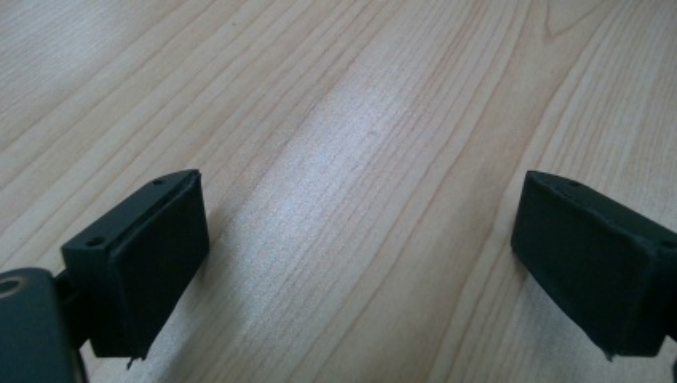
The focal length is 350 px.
Question: If you stretched a string from point 106,350 straight to point 454,150, how long would it be? No need to be exact.
Answer: Taking depth into account, point 106,350 and point 454,150 are 106 millimetres apart.

Question: If you stretched a string from point 277,110 straight to point 304,50, how long would it be? No need to be exact.
Answer: Taking depth into account, point 277,110 and point 304,50 are 29 millimetres apart.

Question: If you stretched a string from point 393,219 straight to point 594,63, how long would it be? No need to be exact.
Answer: Taking depth into account, point 393,219 and point 594,63 are 104 millimetres apart.

Question: What depth does the camera see point 304,50 at? No need to be exact.
Answer: Point 304,50 has a depth from the camera of 131 millimetres.

Question: At what distance from the camera does point 192,101 appear? No need to be exact.
Answer: The depth at point 192,101 is 121 millimetres.

